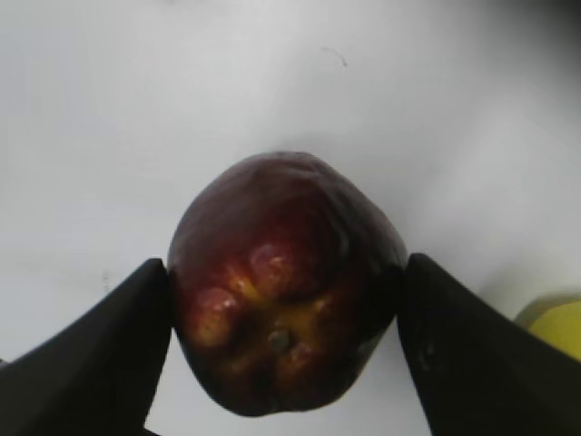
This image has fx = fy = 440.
I need the actual distance from the spot at [387, 308] to the spot at [204, 309], not the on-screen one. Answer: around 1.8 inches
Depth of the spot at [545, 387] from the viewer? Answer: around 2.6 inches
From where this photo was taken, how far away is the apple at [286, 282]? Answer: around 3.7 inches
Could you estimate how far the spot at [387, 308] is from the camera? Answer: around 4.4 inches
